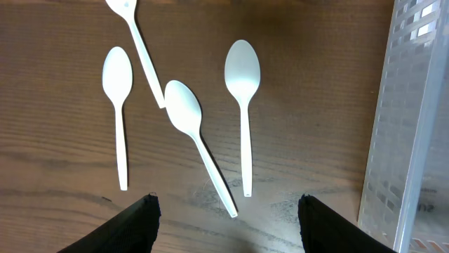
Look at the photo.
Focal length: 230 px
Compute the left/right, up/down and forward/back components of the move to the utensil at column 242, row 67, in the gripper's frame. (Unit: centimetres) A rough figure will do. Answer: 2 cm to the right, 2 cm up and 17 cm forward
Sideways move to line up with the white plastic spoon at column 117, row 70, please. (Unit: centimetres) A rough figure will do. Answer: 12 cm to the left
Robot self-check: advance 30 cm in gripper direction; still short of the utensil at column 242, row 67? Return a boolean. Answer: false
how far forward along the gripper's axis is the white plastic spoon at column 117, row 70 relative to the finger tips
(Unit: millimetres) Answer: ~191 mm
